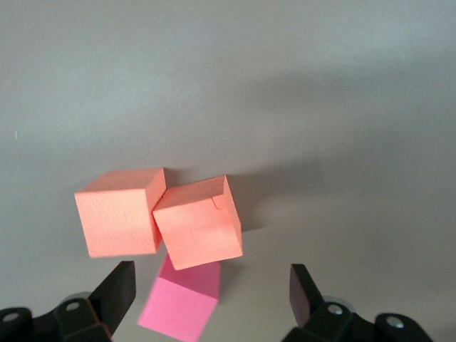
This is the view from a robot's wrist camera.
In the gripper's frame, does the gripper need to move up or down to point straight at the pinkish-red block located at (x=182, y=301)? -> down
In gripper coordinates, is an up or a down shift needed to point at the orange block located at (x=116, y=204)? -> up
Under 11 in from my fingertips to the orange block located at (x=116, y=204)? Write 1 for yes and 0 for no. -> 1
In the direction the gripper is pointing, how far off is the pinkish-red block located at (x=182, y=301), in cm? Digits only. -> 8.7
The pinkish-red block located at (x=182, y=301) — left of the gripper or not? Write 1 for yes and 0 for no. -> 1
